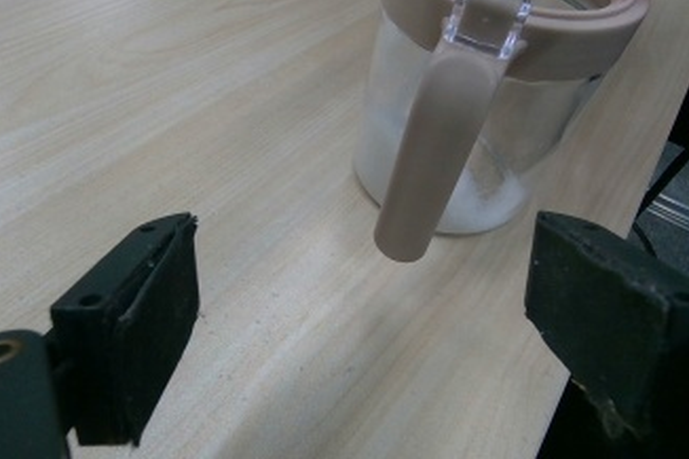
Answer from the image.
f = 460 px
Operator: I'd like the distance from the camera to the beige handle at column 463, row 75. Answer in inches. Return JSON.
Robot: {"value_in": 4.3}
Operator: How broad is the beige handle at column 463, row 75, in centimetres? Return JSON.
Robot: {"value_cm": 1.7}
